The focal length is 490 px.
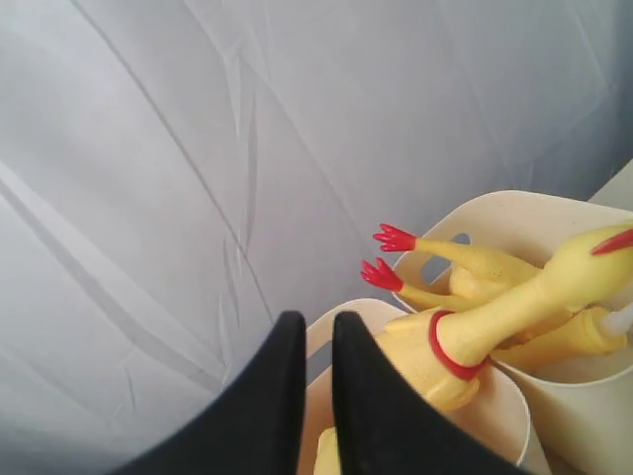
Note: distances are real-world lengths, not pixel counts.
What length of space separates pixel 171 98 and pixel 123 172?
9.4 cm

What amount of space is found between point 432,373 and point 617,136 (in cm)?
66.8

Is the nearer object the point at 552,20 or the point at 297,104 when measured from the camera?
the point at 297,104

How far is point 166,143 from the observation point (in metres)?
0.527

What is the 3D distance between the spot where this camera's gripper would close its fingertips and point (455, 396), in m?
0.267

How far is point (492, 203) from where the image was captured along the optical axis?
1.746ft

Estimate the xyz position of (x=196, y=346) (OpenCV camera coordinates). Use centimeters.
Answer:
(-15.2, 16.8, 62.6)

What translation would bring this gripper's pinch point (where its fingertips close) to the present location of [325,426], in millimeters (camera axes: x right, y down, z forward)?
(9, 187, 391)

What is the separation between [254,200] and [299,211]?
0.063 m

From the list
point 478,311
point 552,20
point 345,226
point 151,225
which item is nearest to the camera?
point 478,311

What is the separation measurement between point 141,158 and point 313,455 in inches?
13.82

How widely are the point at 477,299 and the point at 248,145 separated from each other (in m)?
0.300

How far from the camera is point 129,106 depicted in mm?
502

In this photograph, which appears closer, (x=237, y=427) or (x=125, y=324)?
(x=237, y=427)

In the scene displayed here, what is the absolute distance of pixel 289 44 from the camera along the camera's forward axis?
0.557 metres

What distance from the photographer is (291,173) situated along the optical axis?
1.967 ft

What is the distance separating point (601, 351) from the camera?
15.23 inches

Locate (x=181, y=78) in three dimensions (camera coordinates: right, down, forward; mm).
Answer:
(-141, -144, 516)

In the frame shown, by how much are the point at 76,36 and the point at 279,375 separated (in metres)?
0.484

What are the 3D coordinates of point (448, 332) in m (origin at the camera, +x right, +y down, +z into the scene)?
(0.092, 0.081, 0.339)

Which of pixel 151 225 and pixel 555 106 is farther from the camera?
pixel 555 106

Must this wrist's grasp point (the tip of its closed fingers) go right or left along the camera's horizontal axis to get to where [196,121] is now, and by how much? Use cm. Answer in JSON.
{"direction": "left", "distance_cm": 13.2}

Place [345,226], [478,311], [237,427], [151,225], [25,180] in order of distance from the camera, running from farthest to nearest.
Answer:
[345,226], [151,225], [25,180], [478,311], [237,427]

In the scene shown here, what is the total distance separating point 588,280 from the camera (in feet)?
0.857

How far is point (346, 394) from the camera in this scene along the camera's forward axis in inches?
3.43

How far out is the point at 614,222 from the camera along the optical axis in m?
0.425

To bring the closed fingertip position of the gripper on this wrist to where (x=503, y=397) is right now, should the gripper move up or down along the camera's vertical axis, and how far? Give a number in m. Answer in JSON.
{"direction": "down", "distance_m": 0.095}
